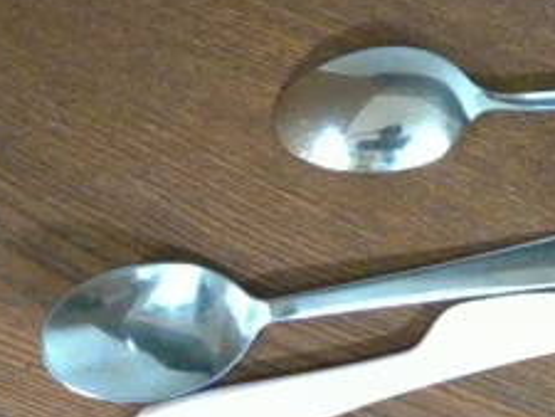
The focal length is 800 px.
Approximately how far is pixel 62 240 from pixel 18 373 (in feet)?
0.143

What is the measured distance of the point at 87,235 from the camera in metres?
0.260

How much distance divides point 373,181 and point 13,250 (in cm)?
11.8

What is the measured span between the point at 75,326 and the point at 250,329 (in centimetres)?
5.3

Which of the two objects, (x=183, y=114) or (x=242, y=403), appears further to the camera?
(x=183, y=114)

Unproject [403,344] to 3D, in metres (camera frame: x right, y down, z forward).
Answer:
(0.041, 0.044, 0.256)

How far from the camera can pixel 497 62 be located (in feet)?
0.907

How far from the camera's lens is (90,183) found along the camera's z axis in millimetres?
263

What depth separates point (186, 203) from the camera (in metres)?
0.263

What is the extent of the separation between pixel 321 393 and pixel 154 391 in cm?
5.2

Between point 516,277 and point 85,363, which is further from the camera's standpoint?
point 516,277

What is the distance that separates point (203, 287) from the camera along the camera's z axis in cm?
25.1

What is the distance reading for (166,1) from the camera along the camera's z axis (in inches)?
10.88

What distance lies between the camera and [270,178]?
26.6 cm

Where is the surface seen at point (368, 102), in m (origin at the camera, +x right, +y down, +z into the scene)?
(0.031, -0.035, 0.267)

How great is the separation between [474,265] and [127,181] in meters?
0.117

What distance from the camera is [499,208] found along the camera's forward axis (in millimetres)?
266

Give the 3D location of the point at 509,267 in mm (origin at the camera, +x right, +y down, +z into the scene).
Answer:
(77, 20, 261)

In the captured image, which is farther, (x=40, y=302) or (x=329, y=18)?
(x=329, y=18)

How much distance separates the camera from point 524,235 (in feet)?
0.869

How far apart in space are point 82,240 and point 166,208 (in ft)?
0.093
